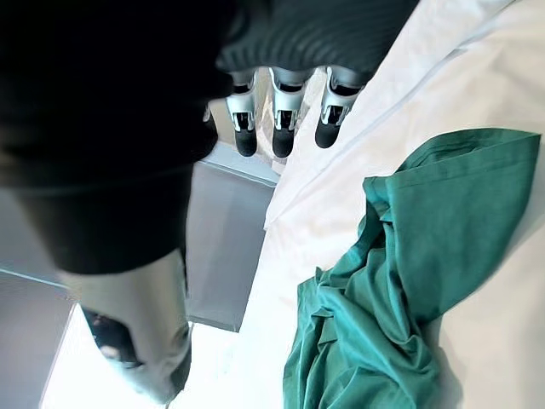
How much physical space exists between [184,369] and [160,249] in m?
0.044

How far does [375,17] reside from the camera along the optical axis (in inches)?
2.58

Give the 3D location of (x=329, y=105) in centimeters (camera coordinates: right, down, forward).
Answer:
(3.4, -5.8, 13.6)

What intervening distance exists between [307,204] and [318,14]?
0.604m

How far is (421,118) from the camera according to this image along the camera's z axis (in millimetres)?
338

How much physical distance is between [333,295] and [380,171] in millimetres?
212

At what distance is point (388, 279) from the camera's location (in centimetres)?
22.4

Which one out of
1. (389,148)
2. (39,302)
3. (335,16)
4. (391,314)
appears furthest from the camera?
(39,302)

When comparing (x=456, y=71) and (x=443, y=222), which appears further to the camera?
(x=456, y=71)

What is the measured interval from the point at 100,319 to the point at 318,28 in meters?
0.091

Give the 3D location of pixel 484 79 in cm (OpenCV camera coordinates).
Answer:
(22.4, -13.8, 25.9)

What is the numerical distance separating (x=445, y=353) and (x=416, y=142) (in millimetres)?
253

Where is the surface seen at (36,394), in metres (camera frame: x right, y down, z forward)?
(-1.625, 1.279, 1.770)

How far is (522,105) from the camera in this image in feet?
0.695

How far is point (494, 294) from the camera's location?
0.587ft

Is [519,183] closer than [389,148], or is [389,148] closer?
[519,183]

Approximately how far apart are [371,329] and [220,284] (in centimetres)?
141.9

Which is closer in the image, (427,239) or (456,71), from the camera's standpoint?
(427,239)

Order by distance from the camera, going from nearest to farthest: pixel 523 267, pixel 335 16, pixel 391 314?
pixel 335 16 → pixel 523 267 → pixel 391 314

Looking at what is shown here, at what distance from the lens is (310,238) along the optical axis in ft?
1.902

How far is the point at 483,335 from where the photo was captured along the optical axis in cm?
17.7

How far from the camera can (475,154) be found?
198 millimetres

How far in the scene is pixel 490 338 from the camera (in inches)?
6.75
